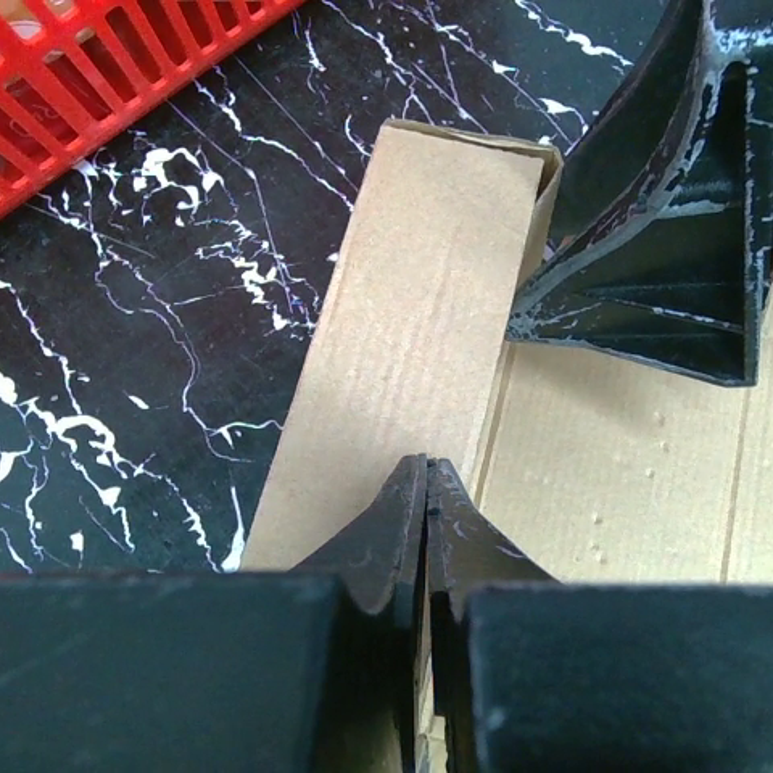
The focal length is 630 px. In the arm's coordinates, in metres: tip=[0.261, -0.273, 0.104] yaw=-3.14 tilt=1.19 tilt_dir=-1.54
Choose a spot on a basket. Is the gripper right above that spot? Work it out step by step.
Basket: pixel (29, 84)
Going straight down, the gripper lands at: (443, 520)
Error right in the image: about -0.161 m
Error up in the image: about 0.161 m
Image right, in the arm's axes = (cos(yaw), sin(yaw)) = (cos(-3.14), sin(-3.14)) = (-1.000, -0.002)
Image up, in the arm's axes = (-sin(yaw), cos(yaw)) = (0.002, -1.000)
Move = error right * image right + error up * image up = -0.161 * (-1.000, -0.002) + 0.161 * (0.002, -1.000) = (0.161, -0.161) m
Goal = tip + move = (0.261, -0.273) + (0.161, -0.161) = (0.422, -0.434) m
Length of the move = sqrt(0.161^2 + (-0.161)^2) = 0.228 m
Lined up (within 0.02 m)? 0.228 >= 0.02, so no
